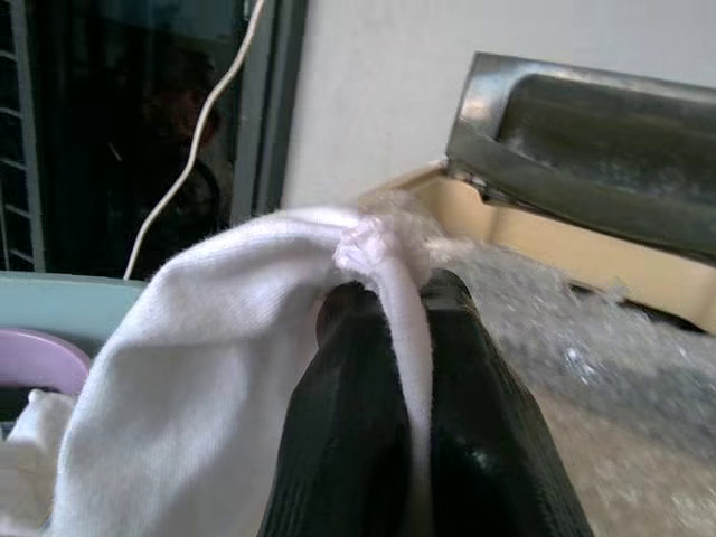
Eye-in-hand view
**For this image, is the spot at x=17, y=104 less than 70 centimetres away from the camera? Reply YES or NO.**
NO

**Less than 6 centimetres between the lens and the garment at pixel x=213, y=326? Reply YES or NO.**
NO

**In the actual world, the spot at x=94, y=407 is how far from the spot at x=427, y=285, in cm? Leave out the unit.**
6.6

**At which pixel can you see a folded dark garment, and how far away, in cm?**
not in the image

